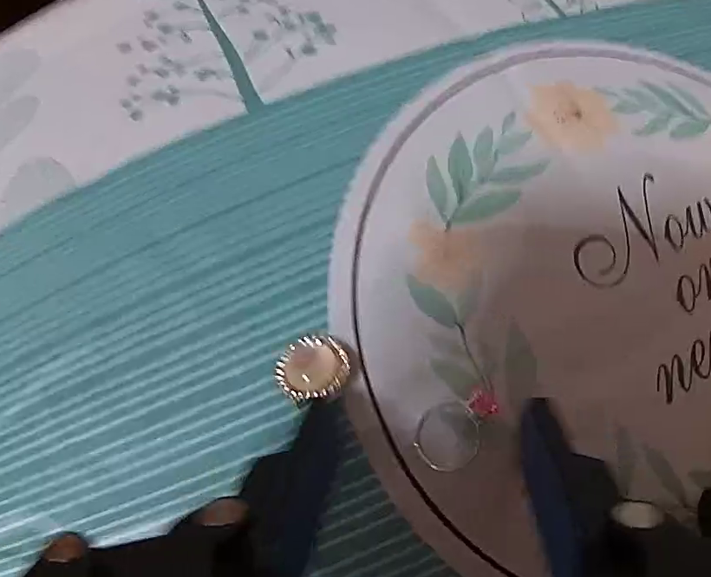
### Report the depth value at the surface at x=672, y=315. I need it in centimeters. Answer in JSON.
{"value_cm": 13.5}

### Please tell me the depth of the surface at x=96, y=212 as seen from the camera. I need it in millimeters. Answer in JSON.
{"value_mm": 162}

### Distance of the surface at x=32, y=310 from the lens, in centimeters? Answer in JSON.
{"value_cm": 15.0}

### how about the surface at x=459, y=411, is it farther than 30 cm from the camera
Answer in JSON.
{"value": false}

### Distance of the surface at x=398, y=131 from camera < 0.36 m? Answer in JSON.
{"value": true}

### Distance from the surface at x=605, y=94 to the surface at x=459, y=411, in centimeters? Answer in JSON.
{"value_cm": 12.5}

